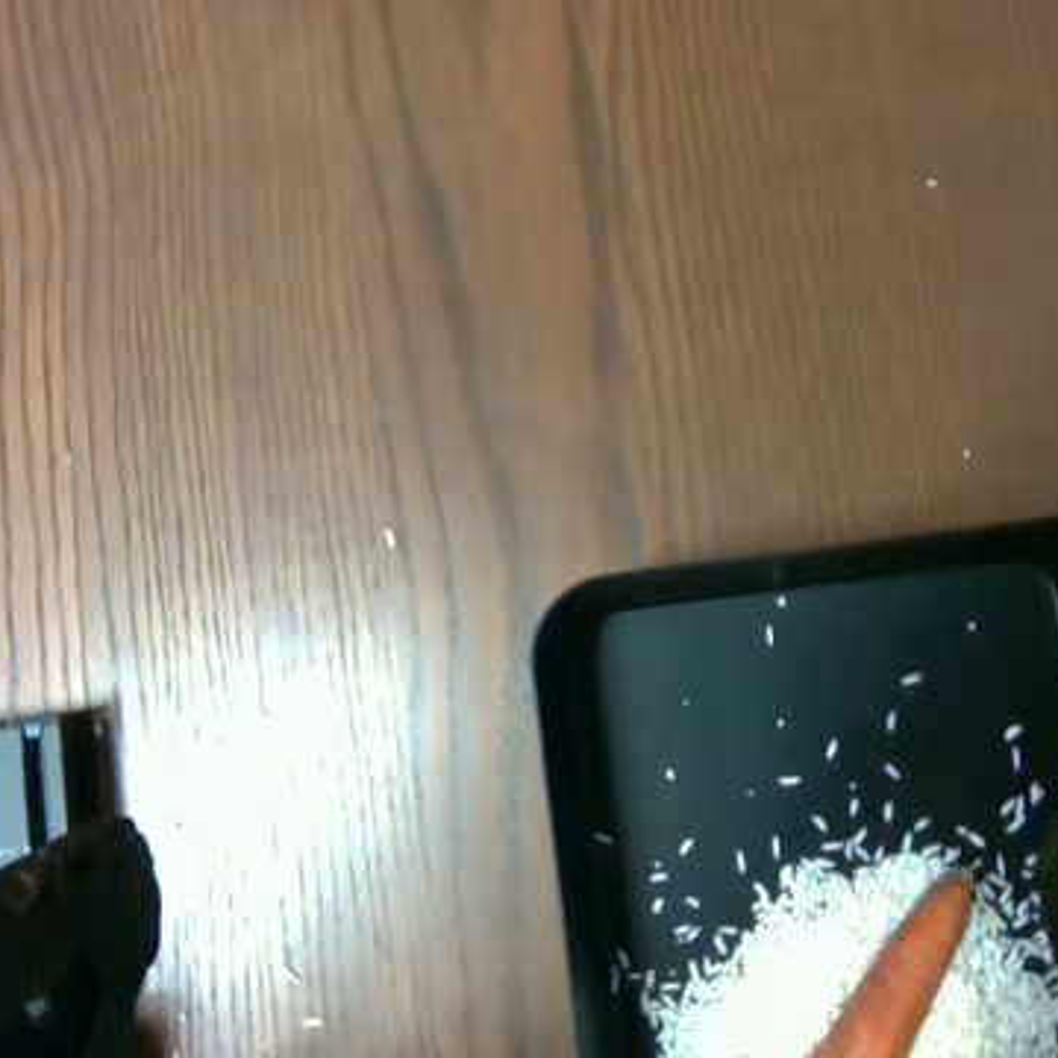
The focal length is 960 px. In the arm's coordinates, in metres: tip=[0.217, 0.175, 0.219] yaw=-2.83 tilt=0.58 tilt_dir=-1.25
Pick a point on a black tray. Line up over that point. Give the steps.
Black tray: pixel (615, 733)
Spot straight below the gripper: (594, 717)
Error right in the image ≈ 0.007 m
Error up in the image ≈ -0.005 m
Image right, in the arm's axes = (cos(yaw), sin(yaw)) = (cos(-2.83), sin(-2.83)) = (-0.952, -0.307)
Image up, in the arm's axes = (-sin(yaw), cos(yaw)) = (0.307, -0.952)
Move = error right × image right + error up × image up = 0.007 × (-0.952, -0.307) + (-0.005) × (0.307, -0.952) = (-0.008, 0.003) m
Target = tip + move = (0.217, 0.175) + (-0.008, 0.003) = (0.209, 0.178) m
Length of the move = √((-0.008)² + 0.003²) = 0.009 m
Lined up before moving (within 0.02 m)? 0.009 < 0.02, so yes
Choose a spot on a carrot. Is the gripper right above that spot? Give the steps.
Carrot: pixel (912, 956)
Spot straight below the gripper: (594, 717)
Error right in the image ≈ 0.099 m
Error up in the image ≈ -0.072 m
Image right, in the arm's axes = (cos(yaw), sin(yaw)) = (cos(-2.83), sin(-2.83)) = (-0.952, -0.307)
Image up, in the arm's axes = (-sin(yaw), cos(yaw)) = (0.307, -0.952)
Move = error right × image right + error up × image up = 0.099 × (-0.952, -0.307) + (-0.072) × (0.307, -0.952) = (-0.116, 0.038) m
Target = tip + move = (0.217, 0.175) + (-0.116, 0.038) = (0.101, 0.213) m
Length of the move = √((-0.116)² + 0.038²) = 0.122 m
Lined up (within 0.02 m)? 0.122 ≥ 0.02, so no
